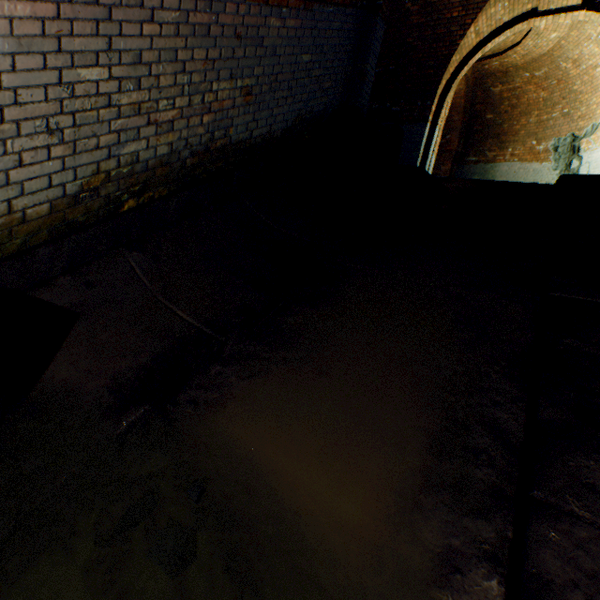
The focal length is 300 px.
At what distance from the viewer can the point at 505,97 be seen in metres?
10.7

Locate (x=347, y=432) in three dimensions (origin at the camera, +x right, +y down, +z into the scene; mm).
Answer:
(235, 657, 1486)

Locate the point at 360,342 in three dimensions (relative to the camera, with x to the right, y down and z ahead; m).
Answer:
(0.40, 0.28, 1.96)

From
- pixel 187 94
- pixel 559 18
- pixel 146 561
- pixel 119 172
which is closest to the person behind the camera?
pixel 146 561

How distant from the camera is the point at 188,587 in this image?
3.57ft

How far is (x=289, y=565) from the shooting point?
3.63ft

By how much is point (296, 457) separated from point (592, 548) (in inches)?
41.7

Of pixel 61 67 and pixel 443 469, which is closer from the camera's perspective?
pixel 443 469

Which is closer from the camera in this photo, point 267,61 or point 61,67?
point 61,67

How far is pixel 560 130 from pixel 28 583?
14481 mm

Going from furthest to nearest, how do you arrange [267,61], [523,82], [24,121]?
[523,82] > [267,61] > [24,121]

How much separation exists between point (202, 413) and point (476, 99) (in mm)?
14474

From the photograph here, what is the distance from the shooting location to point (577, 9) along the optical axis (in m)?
6.86

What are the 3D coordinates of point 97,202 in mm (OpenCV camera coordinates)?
(-1640, -788, 2436)

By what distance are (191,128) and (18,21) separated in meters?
1.28

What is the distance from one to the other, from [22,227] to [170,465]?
1963 mm

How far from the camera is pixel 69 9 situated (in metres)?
1.98

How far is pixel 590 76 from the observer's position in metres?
8.41

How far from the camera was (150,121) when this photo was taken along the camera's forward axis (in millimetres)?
2584

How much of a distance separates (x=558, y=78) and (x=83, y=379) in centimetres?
1385

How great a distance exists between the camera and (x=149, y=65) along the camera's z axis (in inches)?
96.7

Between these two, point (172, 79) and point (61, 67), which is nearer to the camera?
point (61, 67)

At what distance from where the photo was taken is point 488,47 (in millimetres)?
7973
